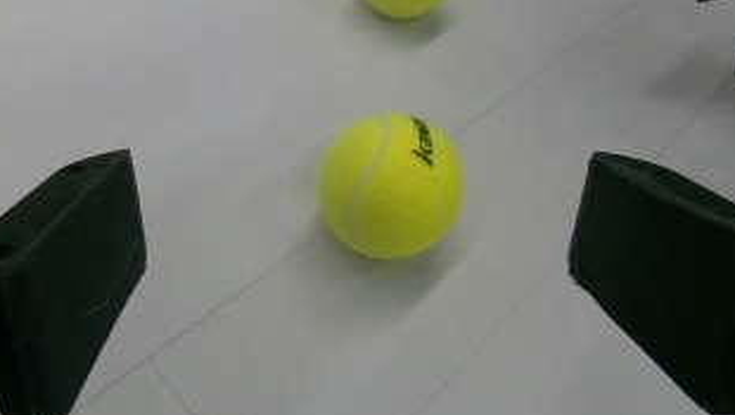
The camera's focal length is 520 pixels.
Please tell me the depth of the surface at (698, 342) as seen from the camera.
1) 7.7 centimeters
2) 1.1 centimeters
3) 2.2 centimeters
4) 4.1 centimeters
1
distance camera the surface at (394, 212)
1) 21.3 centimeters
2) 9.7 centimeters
1
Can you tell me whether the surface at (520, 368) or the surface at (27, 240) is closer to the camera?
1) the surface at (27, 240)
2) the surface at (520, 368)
1
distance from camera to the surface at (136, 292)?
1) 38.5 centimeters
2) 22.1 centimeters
2
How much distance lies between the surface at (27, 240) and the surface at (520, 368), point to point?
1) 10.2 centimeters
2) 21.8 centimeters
2
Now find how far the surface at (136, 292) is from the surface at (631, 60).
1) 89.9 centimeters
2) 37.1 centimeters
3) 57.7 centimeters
2
